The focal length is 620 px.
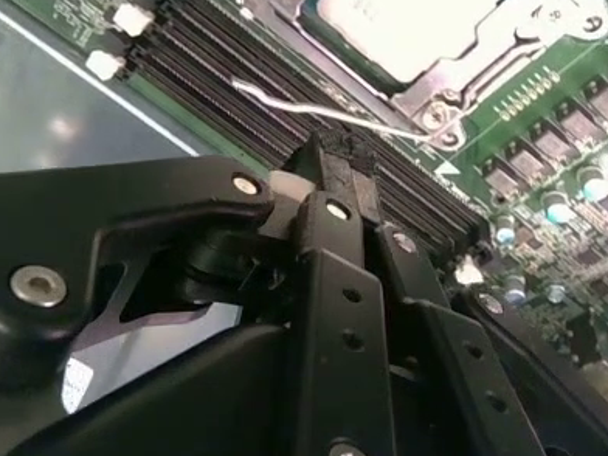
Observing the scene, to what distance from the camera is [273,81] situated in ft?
0.676

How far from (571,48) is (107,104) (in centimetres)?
15.1

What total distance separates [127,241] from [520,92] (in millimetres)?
149

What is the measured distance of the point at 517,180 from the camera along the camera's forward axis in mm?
213

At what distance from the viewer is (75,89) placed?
0.668 ft

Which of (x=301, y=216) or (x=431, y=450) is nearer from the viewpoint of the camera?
(x=431, y=450)

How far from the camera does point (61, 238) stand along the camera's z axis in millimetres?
77

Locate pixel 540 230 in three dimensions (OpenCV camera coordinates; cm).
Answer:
(8.8, 0.1, 23.0)

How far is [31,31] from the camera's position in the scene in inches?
8.02

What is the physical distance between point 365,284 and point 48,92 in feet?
0.478

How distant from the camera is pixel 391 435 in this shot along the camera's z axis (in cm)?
7.1

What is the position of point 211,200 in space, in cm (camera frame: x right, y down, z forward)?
(-1.6, -0.5, 10.3)

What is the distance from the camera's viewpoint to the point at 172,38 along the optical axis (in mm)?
198

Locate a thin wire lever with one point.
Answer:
[309, 109]

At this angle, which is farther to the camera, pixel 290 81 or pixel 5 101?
pixel 290 81

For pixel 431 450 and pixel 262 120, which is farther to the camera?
pixel 262 120

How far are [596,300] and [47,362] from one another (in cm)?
23.1

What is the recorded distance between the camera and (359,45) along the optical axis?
0.608ft
